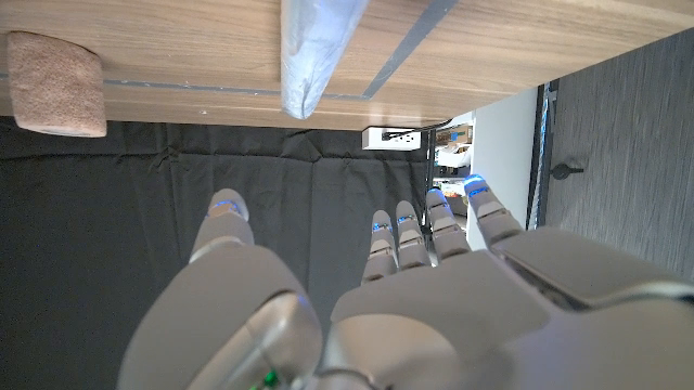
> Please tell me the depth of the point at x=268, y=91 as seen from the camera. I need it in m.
approx. 0.354 m
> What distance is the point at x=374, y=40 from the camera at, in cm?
approx. 22.0 cm
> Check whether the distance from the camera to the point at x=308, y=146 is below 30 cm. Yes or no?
no
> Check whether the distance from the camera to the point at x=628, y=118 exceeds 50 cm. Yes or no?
yes
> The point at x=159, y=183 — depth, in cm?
approx. 67.6 cm
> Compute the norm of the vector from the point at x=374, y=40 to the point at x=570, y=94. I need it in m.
approx. 1.706 m
